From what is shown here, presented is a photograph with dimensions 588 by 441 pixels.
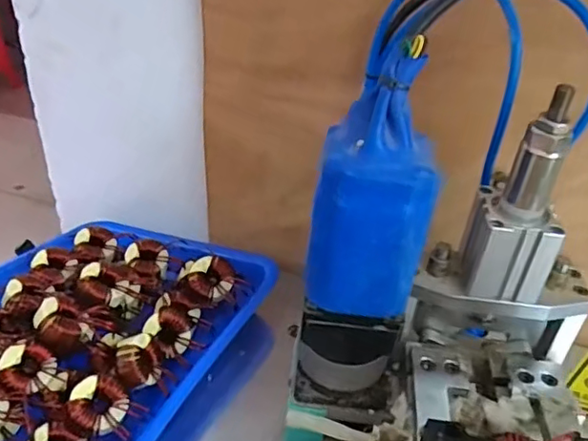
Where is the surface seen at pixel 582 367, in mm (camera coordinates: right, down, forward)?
(254, 130, 509)

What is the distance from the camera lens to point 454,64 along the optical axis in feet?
1.49

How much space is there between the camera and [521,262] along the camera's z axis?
1.113ft

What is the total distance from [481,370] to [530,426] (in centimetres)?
4.8

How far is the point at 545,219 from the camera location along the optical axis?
338mm

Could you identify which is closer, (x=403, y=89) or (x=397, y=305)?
(x=403, y=89)

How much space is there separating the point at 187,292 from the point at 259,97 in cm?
18.0

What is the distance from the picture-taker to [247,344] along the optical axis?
0.51m

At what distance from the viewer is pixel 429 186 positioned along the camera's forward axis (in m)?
0.29

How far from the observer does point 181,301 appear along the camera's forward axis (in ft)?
1.65

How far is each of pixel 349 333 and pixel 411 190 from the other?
104 millimetres

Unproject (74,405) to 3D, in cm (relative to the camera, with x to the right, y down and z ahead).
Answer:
(-14.9, 12.5, 39.3)

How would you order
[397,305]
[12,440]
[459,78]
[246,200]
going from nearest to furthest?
[397,305] → [12,440] → [459,78] → [246,200]

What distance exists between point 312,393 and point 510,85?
226 millimetres

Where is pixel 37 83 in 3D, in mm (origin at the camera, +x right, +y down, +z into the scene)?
(-257, -137, 581)

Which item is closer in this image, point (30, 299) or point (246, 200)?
point (30, 299)

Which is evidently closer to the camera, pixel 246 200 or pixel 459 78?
pixel 459 78

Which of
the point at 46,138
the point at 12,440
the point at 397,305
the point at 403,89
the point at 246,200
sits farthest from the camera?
the point at 46,138

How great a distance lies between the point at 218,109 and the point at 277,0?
0.394 feet

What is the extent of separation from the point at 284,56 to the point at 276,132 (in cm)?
7.2

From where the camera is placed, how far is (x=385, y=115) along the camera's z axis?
285 mm

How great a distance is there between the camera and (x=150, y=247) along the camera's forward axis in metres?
0.54

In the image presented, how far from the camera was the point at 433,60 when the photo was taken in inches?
17.74
